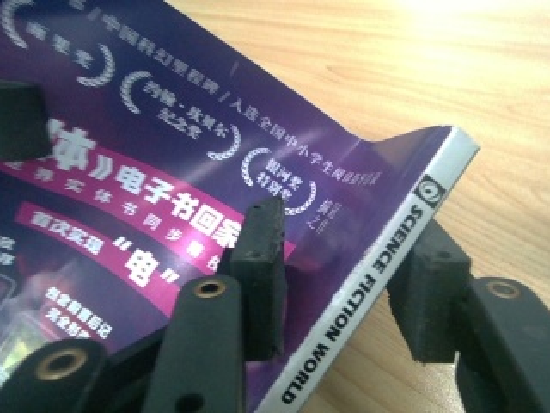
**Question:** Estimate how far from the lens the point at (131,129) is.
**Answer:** 14.2 centimetres

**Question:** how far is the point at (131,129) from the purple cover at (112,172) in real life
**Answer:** 1.8 centimetres

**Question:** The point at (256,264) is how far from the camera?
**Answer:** 7.2 centimetres

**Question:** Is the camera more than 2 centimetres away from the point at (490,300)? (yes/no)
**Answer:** yes

